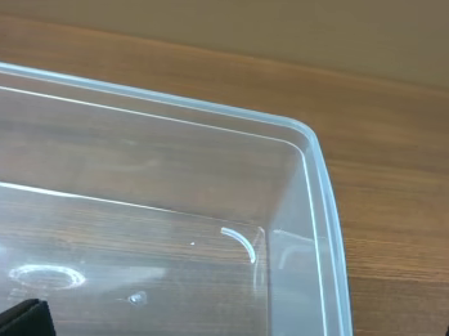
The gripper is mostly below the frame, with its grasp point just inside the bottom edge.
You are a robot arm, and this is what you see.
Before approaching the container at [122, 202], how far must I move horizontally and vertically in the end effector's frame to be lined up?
The alignment correction needed for the container at [122, 202] in the gripper's own frame is 105 mm left and 95 mm down.
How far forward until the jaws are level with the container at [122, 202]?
Close to 216 mm.
